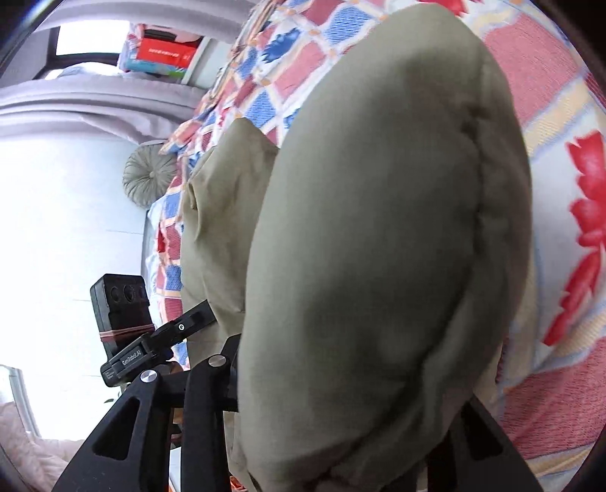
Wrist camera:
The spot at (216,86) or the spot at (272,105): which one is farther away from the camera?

It's the spot at (216,86).

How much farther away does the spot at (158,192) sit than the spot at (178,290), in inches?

Looks like 9.7in.

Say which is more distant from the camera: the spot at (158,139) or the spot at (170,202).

The farther one is the spot at (158,139).

